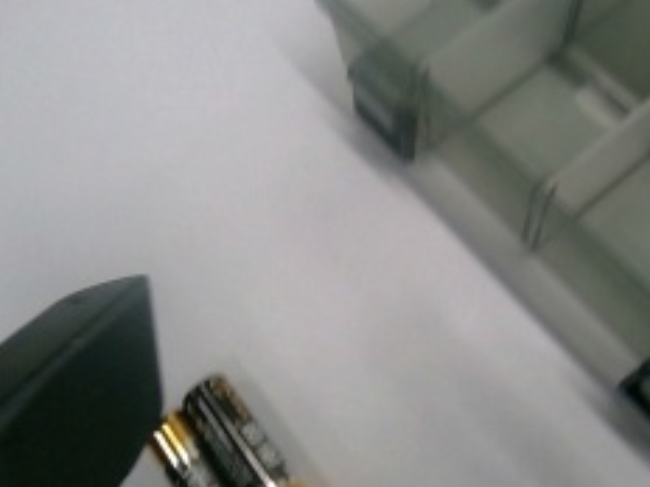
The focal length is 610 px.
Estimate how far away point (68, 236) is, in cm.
20.5
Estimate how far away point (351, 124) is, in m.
0.208
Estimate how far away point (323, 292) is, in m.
0.188
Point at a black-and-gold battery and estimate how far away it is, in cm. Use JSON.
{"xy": [245, 457], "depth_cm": 16.1}
